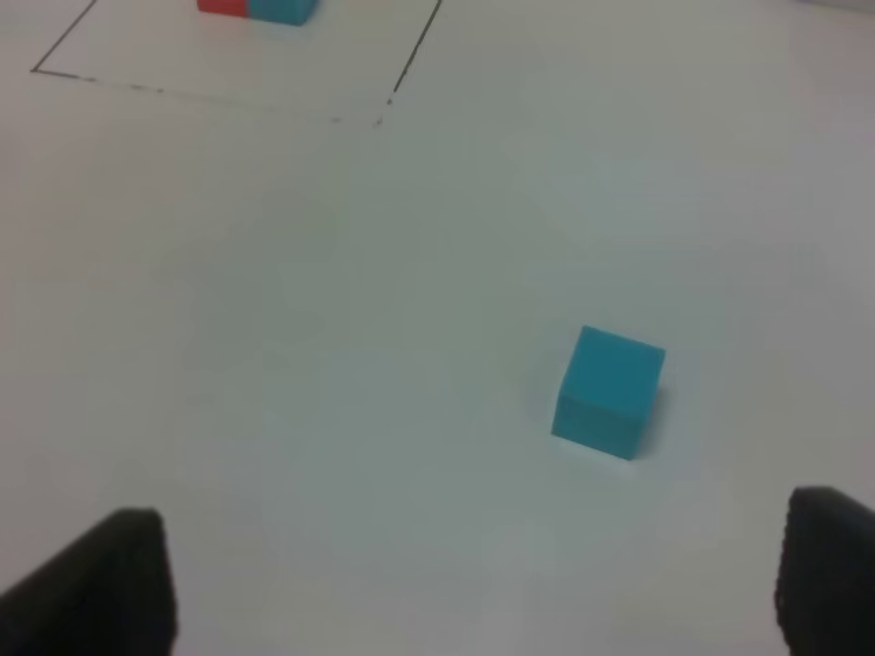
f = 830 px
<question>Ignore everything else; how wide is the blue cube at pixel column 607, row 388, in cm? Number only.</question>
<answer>4.4</answer>
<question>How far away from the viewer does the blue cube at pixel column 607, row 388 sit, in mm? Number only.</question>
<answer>399</answer>
